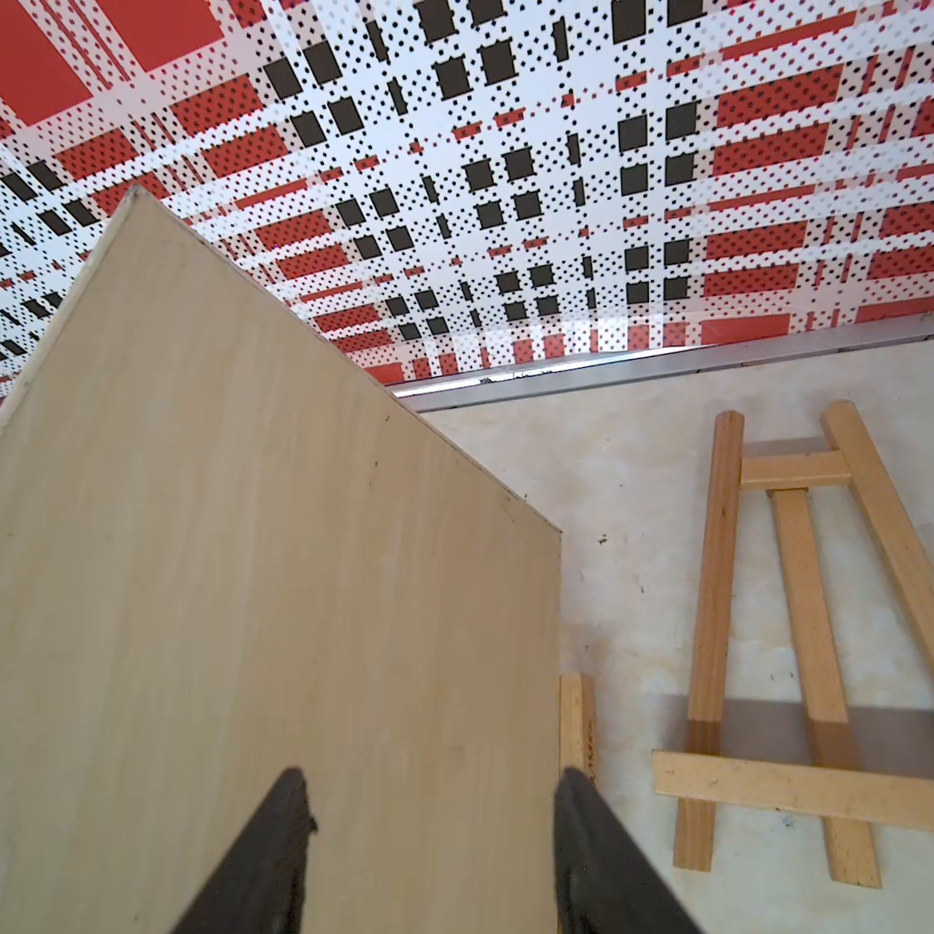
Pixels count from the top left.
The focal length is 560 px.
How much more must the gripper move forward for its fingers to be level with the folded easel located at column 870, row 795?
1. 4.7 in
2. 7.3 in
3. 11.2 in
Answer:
1
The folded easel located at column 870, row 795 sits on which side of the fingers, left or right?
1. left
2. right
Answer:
2
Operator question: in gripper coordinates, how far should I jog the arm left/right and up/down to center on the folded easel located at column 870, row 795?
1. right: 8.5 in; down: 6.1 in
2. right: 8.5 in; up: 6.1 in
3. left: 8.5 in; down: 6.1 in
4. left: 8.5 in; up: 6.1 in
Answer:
1
